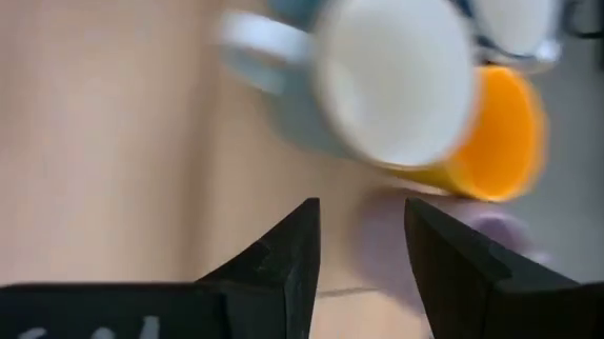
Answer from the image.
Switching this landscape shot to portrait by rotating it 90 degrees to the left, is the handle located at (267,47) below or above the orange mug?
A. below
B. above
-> A
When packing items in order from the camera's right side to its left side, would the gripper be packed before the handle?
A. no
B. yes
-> B
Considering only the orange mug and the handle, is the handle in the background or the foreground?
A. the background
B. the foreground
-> B
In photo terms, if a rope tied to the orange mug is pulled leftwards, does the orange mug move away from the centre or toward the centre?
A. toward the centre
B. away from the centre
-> A
